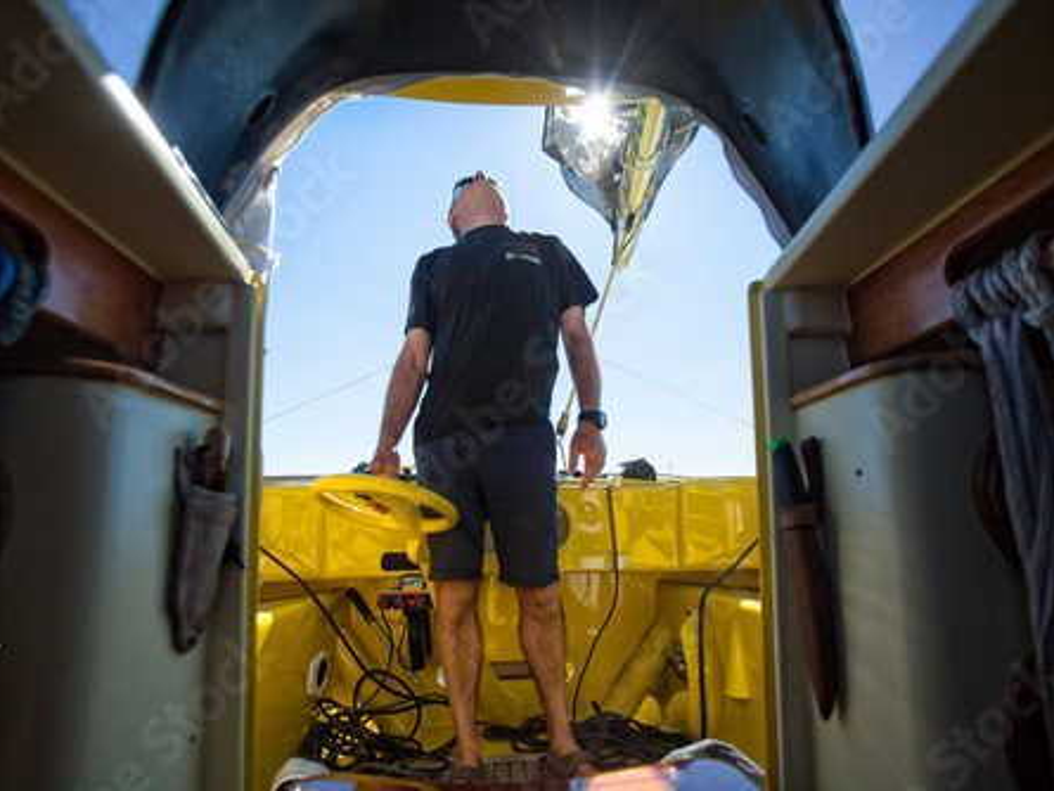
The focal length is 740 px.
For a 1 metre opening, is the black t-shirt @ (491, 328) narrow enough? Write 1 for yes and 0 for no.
1
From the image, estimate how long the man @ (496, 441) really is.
approx. 1.7 metres
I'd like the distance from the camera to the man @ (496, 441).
approx. 2.1 metres
